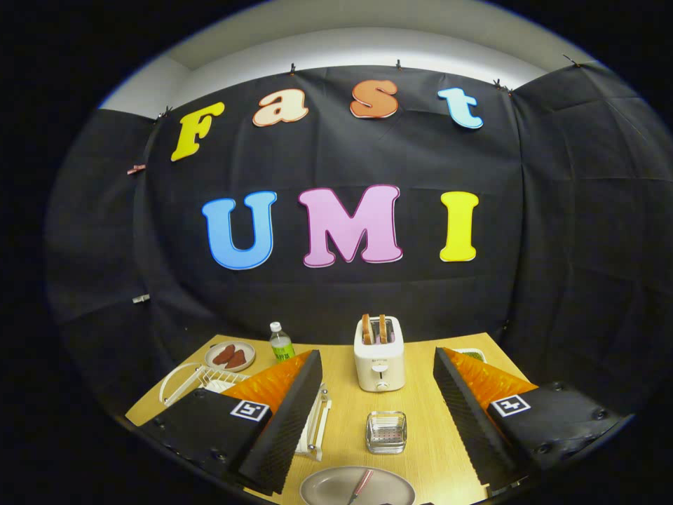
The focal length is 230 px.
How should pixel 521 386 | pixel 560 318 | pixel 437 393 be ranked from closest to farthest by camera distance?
pixel 521 386 < pixel 437 393 < pixel 560 318

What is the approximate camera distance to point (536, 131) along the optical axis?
0.543 m

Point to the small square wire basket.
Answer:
(386,432)

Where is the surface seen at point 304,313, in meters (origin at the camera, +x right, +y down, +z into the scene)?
(-0.129, 0.267, 0.853)

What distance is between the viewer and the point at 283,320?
34.15 inches

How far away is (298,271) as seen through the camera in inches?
32.71

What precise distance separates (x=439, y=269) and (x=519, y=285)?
0.420m

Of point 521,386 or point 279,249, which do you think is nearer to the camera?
point 521,386

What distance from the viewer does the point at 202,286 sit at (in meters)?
0.886

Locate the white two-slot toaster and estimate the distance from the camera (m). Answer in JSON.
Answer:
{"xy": [379, 354], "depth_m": 0.472}

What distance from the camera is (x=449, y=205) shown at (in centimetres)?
75.9

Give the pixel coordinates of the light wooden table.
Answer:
(425,435)

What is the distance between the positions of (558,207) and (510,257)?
13.08 inches

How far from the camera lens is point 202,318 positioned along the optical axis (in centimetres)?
92.5

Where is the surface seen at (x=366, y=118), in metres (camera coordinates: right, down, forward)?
(0.085, -0.596, 0.741)

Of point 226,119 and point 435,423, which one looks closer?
point 435,423

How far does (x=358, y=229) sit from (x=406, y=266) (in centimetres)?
23.4

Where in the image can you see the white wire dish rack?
(205, 381)

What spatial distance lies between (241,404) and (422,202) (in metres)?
0.830

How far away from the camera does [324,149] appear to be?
77.1 cm

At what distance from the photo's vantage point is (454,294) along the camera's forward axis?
810 millimetres

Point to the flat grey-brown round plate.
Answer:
(334, 485)

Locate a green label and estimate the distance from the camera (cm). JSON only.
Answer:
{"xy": [282, 343], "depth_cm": 57.7}
